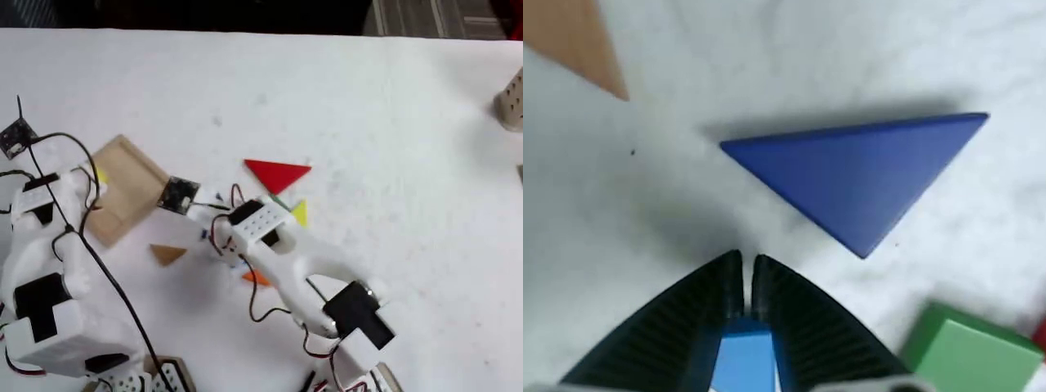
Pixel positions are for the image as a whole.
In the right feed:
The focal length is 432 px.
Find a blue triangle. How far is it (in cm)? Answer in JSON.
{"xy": [858, 170], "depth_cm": 11.4}
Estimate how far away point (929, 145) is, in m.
0.11
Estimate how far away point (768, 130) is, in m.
0.11
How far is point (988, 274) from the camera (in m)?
0.13
